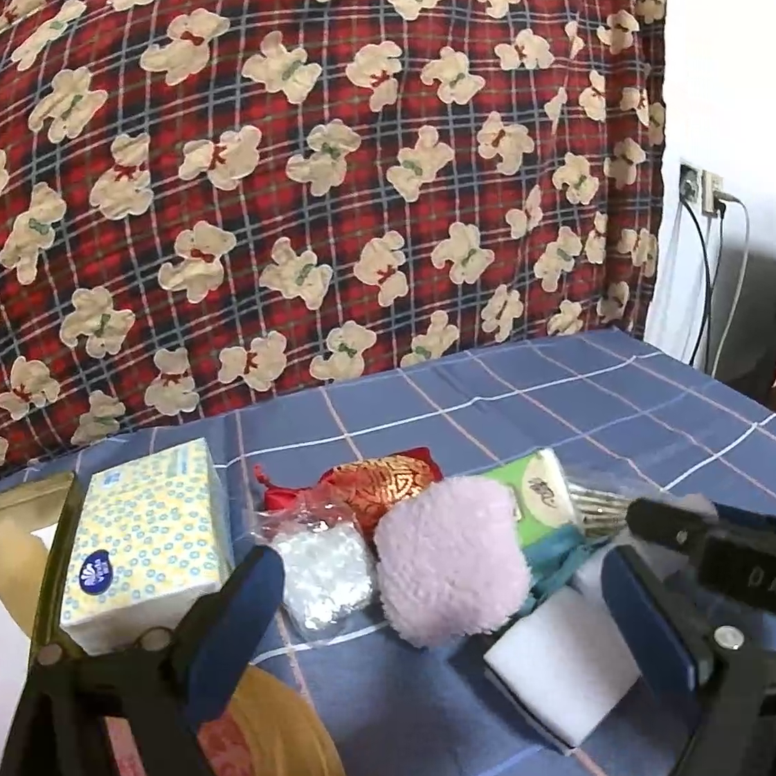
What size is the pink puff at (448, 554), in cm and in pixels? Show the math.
Actual span ~ 7.0 cm
Edge pixels: (434, 483), (465, 634)
Span in pixels = sqrt((465 - 434)**2 + (634 - 483)**2) = 154 px
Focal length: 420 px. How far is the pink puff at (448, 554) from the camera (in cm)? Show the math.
Distance from the camera = focal length * actual span / span in pixels = 420 * 7.0 / 154 = 19.1 cm
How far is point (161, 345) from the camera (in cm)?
32.5
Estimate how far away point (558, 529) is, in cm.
19.7
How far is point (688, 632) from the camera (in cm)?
7.0
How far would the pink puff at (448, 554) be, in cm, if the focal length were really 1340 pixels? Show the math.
Distance from the camera = focal length * actual span / span in pixels = 1340 * 7.0 / 154 = 60.9 cm
